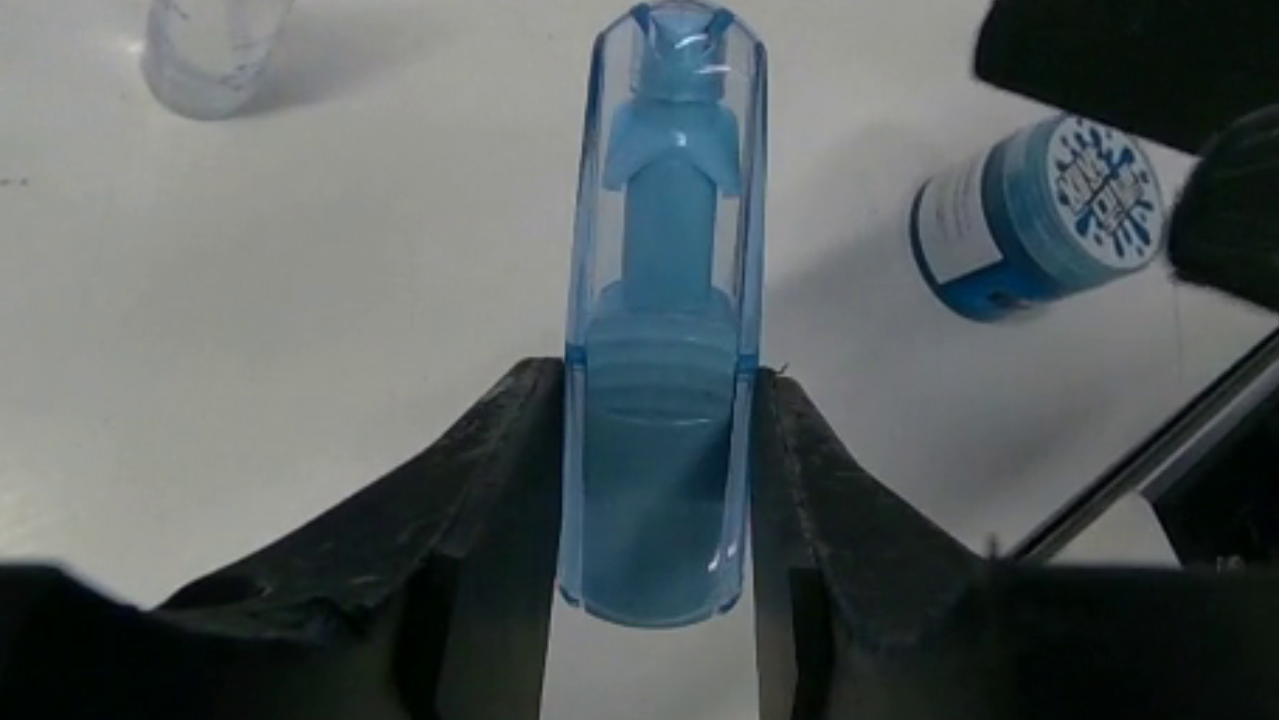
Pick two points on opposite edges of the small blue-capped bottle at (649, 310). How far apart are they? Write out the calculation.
Real span ≈ 2.3 cm
Opposite edges: (572, 306), (757, 318)
Apparent span = √((757 - 572)² + (318 - 306)²) = 185 px
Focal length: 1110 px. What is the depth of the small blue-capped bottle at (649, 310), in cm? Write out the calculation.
Distance from the camera = focal length × real span / apparent span = 1110 × 2.3 / 185 = 13.8 cm
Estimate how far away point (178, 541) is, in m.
0.28
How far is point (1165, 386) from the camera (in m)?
0.48
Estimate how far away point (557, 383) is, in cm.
13.9
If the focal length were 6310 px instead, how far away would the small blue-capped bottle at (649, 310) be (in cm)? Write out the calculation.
Distance from the camera = focal length × real span / apparent span = 6310 × 2.3 / 185 = 78.4 cm
